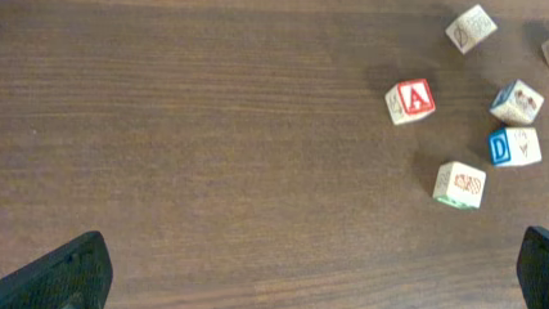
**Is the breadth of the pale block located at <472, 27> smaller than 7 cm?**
yes

